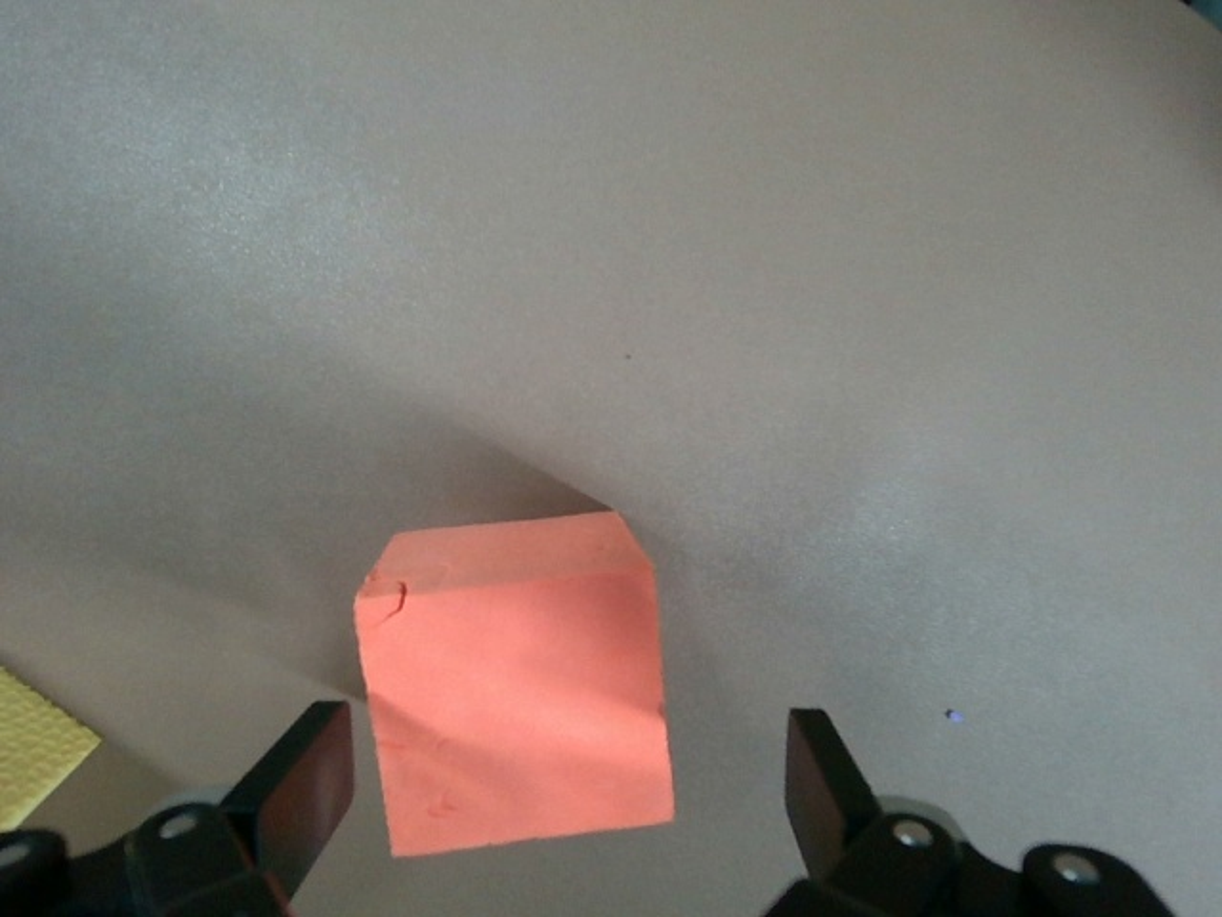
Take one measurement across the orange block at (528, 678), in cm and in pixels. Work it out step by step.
Actual size ~ 6.0 cm
Endpoints: (370, 699), (659, 661)
Size in pixels = sqrt((659 - 370)**2 + (699 - 661)**2) = 291 px
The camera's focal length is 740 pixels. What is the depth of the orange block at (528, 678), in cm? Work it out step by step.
Distance from the camera = focal length * actual size / size in pixels = 740 * 6.0 / 291 = 15.3 cm
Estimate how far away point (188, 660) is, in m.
0.204
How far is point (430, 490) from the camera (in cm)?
20.5
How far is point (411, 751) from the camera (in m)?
0.153
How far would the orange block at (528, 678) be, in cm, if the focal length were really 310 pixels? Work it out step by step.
Distance from the camera = focal length * actual size / size in pixels = 310 * 6.0 / 291 = 6.4 cm
